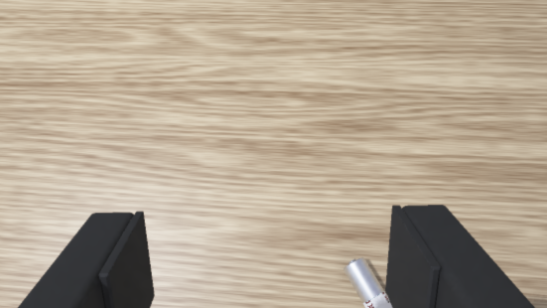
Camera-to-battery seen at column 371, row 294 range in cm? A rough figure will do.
25 cm
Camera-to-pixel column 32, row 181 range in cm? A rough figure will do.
30 cm
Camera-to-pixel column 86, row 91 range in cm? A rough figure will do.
32 cm
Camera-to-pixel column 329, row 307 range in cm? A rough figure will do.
26 cm
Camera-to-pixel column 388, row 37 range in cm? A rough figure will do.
32 cm
